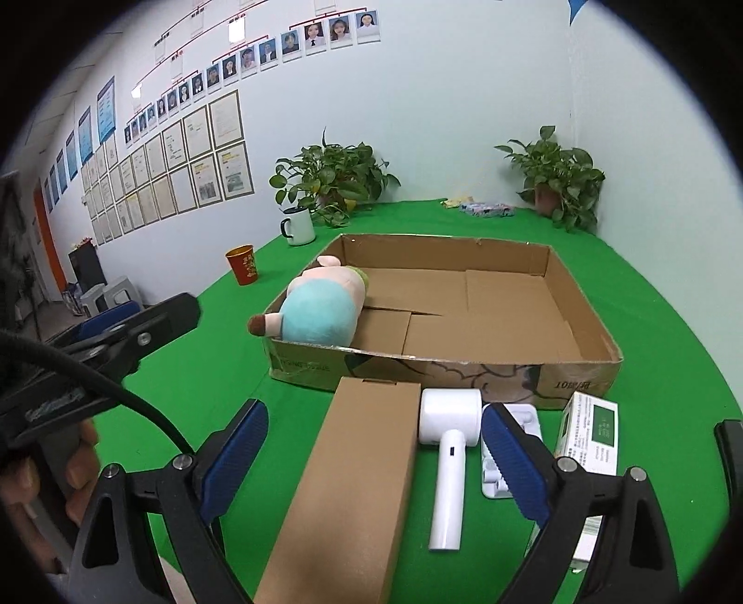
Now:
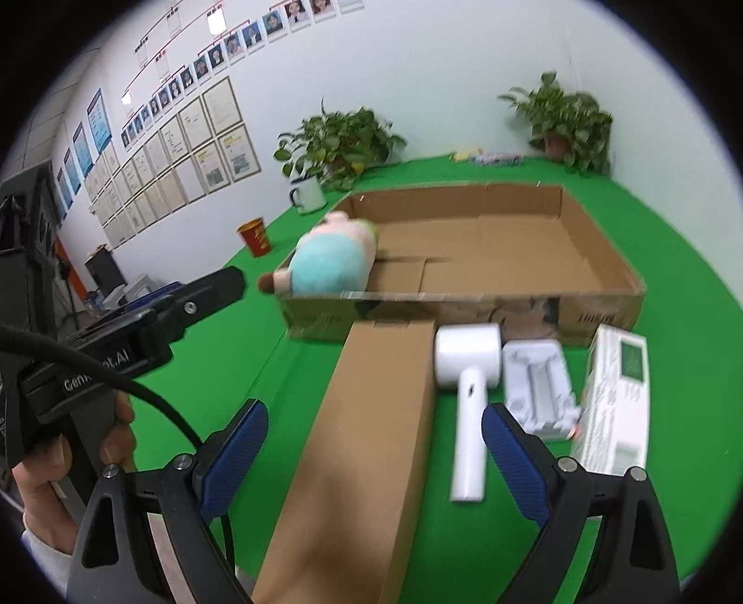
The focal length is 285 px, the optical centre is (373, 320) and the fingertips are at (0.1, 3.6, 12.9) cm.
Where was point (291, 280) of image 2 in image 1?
[282, 325]
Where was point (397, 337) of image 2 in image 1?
[385, 395]
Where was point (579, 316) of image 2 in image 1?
[557, 382]
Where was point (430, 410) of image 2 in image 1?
[412, 467]
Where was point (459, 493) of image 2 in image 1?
[438, 544]
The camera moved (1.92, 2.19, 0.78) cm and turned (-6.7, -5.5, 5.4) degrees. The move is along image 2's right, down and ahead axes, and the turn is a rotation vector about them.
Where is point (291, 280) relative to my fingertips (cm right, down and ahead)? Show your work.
Match in image 1: (282, 325)
Lens distortion: small
Without the rotation = (282, 325) rotated by (6.7, 5.5, -5.4) degrees = (310, 299)
Parallax in x = 310 - 291 = 19 px
Pixels from centre = 310 - 373 = -63 px
Depth = (focal length * move right - pixels from centre * move ahead) / parallax = (285 * 1.92 - (-63) * 0.78) / 19 = (547.2 - (-49.14)) / 19 = 596.34 / 19 = 31.4 cm
Right of the camera: about -9.4 cm
Down from the camera: about -4.6 cm
From the fingertips = (right, down, depth) - fingertips = (-9.4, -4.6, 31.4) - (0.1, 3.6, 12.9) = (-9.5, -8.2, 18.5) cm
Between the fingers? no
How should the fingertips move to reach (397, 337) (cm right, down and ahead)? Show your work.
Match in image 1: (385, 395)
Lens distortion: too large to triangulate
Depth by eye: about 25.2 cm
Right of the camera = (x - centre x) * depth / focal length = (397 - 373) * 25.2 / 285 = 2.1 cm
Down from the camera = (y - centre y) * depth / focal length = (337 - 320) * 25.2 / 285 = 1.5 cm
From the fingertips = (right, down, depth) - fingertips = (2.1, 1.5, 25.2) - (0.1, 3.6, 12.9) = (2.0, -2.1, 12.3) cm
Between the fingers? no
